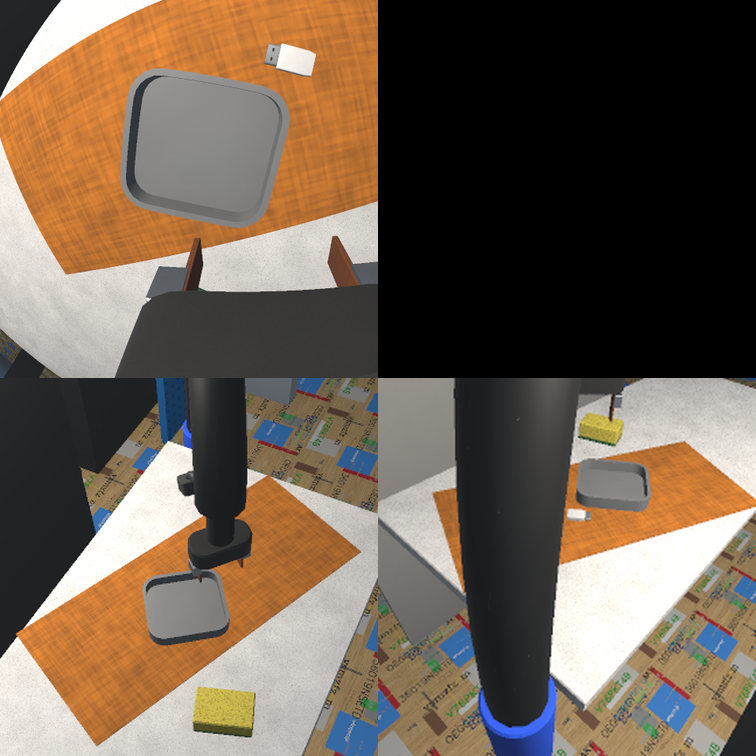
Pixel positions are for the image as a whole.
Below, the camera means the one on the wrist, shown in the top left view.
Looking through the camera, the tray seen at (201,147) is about 24 cm away.
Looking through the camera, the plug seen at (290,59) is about 19 cm away.
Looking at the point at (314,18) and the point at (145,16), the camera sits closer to the point at (314,18).
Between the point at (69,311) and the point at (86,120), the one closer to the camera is the point at (86,120).
